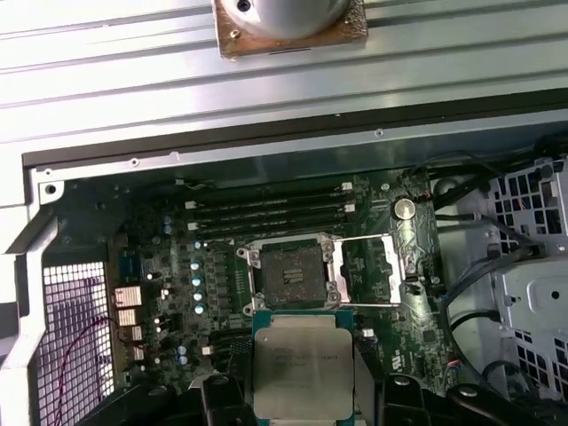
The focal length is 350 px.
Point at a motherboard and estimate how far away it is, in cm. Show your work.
Position in the image: (209, 256)
Edge pixels: (114, 294), (442, 280)
Apparent size = √((442 - 114)² + (294 - 280)²) = 328 px
Real size ≈ 30.3 cm
Depth = focal length × real size / apparent size = 350 × 30.3 / 328 = 32.3 cm
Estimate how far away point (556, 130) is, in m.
0.270
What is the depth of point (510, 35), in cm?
36.6
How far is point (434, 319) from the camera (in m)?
0.333
